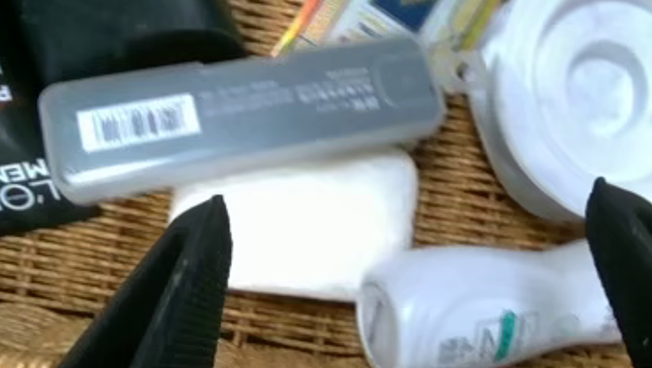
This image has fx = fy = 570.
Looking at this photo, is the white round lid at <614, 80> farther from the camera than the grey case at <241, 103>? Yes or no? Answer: yes
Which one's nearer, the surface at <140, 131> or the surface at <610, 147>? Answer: The surface at <140, 131> is the nearer one.
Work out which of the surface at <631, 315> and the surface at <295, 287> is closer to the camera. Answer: The surface at <631, 315>, by the look of it.
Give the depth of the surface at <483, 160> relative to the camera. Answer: Approximately 0.234 m.
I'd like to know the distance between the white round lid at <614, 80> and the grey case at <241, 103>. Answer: I get 0.146 m.
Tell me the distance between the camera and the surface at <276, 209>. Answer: About 0.198 m.
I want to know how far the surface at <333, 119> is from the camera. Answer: I'd say 0.190 m.
